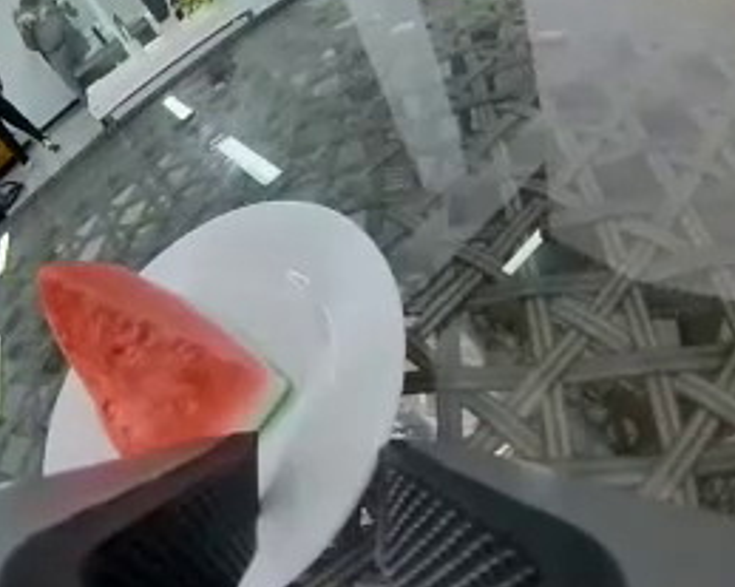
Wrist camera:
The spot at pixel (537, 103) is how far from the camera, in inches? Looks like 7.4 inches.
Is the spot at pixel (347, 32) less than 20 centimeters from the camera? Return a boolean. false
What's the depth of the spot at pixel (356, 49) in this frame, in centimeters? Depth: 27.9 centimeters.
